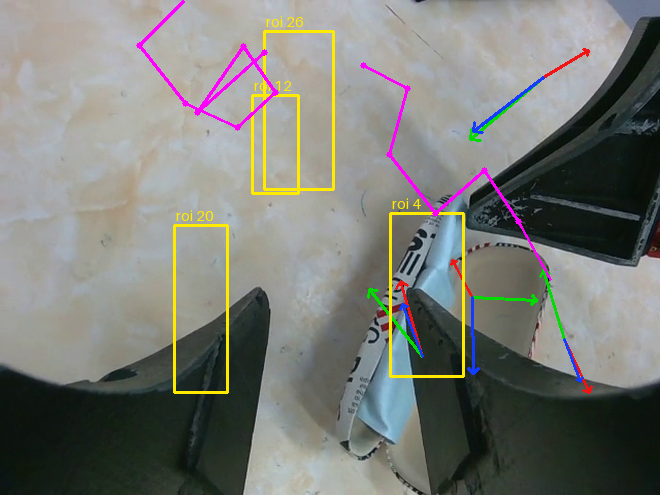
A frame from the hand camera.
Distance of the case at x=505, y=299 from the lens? Approximately 24.7 centimetres.
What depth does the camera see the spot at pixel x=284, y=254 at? Maybe 24.4 centimetres.
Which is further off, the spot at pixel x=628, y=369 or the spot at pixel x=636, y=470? Farther: the spot at pixel x=628, y=369
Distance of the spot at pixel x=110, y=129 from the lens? 22.7 centimetres from the camera.
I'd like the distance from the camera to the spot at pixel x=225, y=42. 26.6 centimetres or so.
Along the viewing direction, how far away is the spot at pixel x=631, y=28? I'd estimate 44.9 centimetres.
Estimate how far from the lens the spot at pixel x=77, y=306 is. The depth is 20.0 centimetres.
